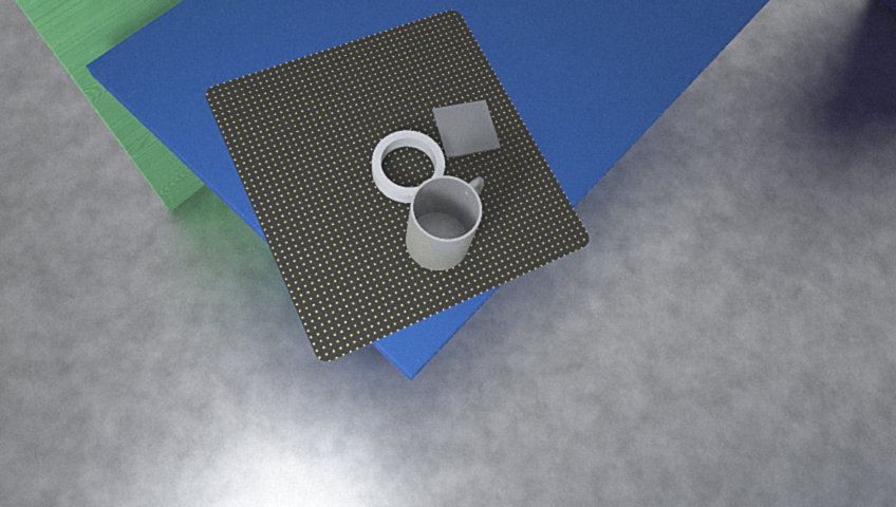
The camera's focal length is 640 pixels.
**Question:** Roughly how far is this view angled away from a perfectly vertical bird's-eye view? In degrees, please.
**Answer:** 21°

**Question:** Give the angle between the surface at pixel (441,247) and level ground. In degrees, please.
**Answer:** 90°

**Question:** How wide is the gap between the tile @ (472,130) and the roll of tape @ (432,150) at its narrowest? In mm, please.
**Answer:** 9 mm

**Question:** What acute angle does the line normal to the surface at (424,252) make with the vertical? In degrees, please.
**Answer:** 90°

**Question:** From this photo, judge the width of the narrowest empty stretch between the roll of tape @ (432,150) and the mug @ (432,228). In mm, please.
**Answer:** 19 mm

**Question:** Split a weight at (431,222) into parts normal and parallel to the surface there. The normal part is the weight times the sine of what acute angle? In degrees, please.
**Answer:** 90°

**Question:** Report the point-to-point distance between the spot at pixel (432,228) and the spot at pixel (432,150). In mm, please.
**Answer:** 110 mm

